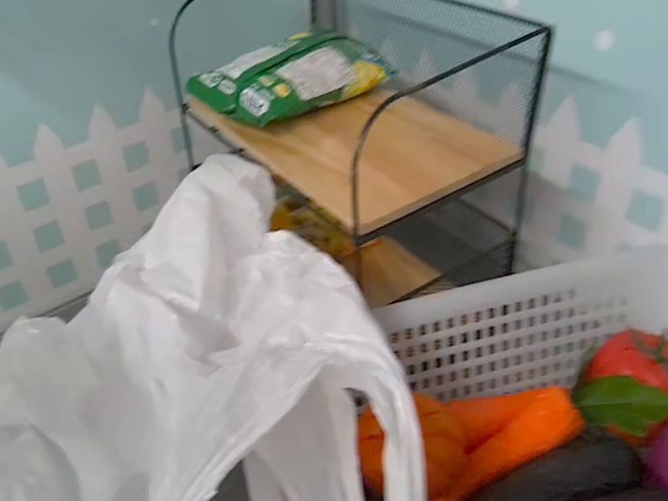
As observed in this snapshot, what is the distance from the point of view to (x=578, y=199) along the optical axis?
618 mm

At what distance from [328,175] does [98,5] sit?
0.332 m

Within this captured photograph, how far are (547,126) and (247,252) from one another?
351 mm

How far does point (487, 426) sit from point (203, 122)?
35.6 centimetres

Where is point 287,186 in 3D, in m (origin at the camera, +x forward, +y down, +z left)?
(0.490, -0.045, 0.038)

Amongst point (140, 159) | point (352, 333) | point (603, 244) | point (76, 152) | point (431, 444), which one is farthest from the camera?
point (140, 159)

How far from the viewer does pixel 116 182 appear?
2.372ft

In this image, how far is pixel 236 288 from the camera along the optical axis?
1.274ft

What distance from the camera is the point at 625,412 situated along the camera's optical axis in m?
0.435

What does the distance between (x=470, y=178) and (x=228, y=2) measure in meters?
0.396

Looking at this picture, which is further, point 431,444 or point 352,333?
point 431,444

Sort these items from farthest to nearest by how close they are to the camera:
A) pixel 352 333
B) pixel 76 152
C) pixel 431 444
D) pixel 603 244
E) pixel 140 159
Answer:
pixel 140 159
pixel 76 152
pixel 603 244
pixel 431 444
pixel 352 333

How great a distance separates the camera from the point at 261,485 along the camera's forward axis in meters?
0.347

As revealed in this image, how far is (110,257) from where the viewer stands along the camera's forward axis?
29.72 inches

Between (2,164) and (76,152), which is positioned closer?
(2,164)

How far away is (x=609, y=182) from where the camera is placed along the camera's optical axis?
1.923 feet

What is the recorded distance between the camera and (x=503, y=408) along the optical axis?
1.527 ft

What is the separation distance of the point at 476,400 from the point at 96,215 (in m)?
0.480

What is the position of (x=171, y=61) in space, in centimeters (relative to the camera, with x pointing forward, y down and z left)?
(70.8, -19.6, 18.6)

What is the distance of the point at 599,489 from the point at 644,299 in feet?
0.483

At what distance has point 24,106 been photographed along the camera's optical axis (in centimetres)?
62.8

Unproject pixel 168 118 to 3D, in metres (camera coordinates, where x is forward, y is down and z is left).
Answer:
(0.732, -0.142, 0.196)

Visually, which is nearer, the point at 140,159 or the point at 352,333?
the point at 352,333
